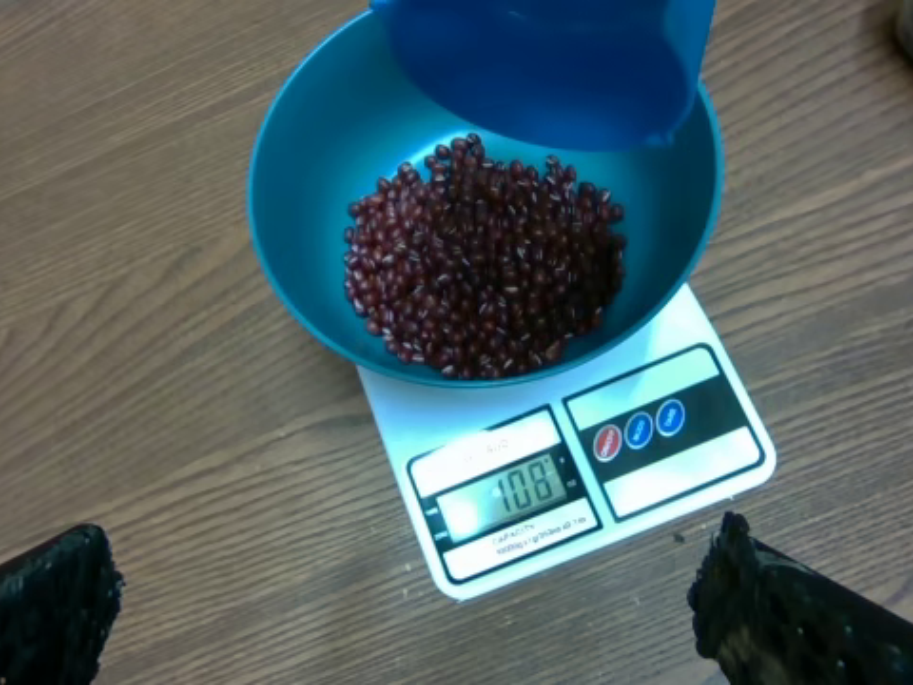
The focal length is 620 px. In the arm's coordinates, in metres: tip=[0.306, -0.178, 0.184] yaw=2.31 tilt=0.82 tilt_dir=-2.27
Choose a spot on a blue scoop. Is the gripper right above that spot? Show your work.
Blue scoop: pixel (562, 73)
Spot straight below the gripper: (474, 570)
Offset right in the image: about 0.036 m
Offset up in the image: about 0.131 m
Image right, in the arm's axes = (cos(yaw), sin(yaw)) = (cos(2.31), sin(2.31)) = (-0.674, 0.739)
Image up, in the arm's axes = (-sin(yaw), cos(yaw)) = (-0.739, -0.674)
Move = offset right * image right + offset up * image up = 0.036 * (-0.674, 0.739) + 0.131 * (-0.739, -0.674) = (-0.121, -0.062) m
New position = tip + move = (0.306, -0.178) + (-0.121, -0.062) = (0.185, -0.240) m
Length of the move = sqrt((-0.121)^2 + (-0.062)^2) = 0.136 m
Lined up (within 0.02 m)? 0.136 >= 0.02, so no
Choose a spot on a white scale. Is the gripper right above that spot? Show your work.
White scale: pixel (550, 465)
Spot straight below the gripper: (474, 570)
Offset right in the image: about 0.034 m
Offset up in the image: about 0.043 m
Image right, in the arm's axes = (cos(yaw), sin(yaw)) = (cos(2.31), sin(2.31)) = (-0.674, 0.739)
Image up, in the arm's axes = (-sin(yaw), cos(yaw)) = (-0.739, -0.674)
Move = offset right * image right + offset up * image up = 0.034 * (-0.674, 0.739) + 0.043 * (-0.739, -0.674) = (-0.055, -0.004) m
New position = tip + move = (0.306, -0.178) + (-0.055, -0.004) = (0.251, -0.182) m
Length of the move = sqrt((-0.055)^2 + (-0.004)^2) = 0.055 m
Lined up (within 0.02 m)? 0.055 >= 0.02, so no
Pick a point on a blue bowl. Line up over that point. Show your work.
Blue bowl: pixel (354, 122)
Spot straight below the gripper: (474, 570)
Offset right in the image: about -0.045 m
Offset up in the image: about 0.188 m
Image right, in the arm's axes = (cos(yaw), sin(yaw)) = (cos(2.31), sin(2.31)) = (-0.674, 0.739)
Image up, in the arm's axes = (-sin(yaw), cos(yaw)) = (-0.739, -0.674)
Move = offset right * image right + offset up * image up = -0.045 * (-0.674, 0.739) + 0.188 * (-0.739, -0.674) = (-0.109, -0.160) m
New position = tip + move = (0.306, -0.178) + (-0.109, -0.160) = (0.197, -0.338) m
Length of the move = sqrt((-0.109)^2 + (-0.160)^2) = 0.194 m
Lined up to begin with (within 0.02 m)? 0.194 >= 0.02, so no
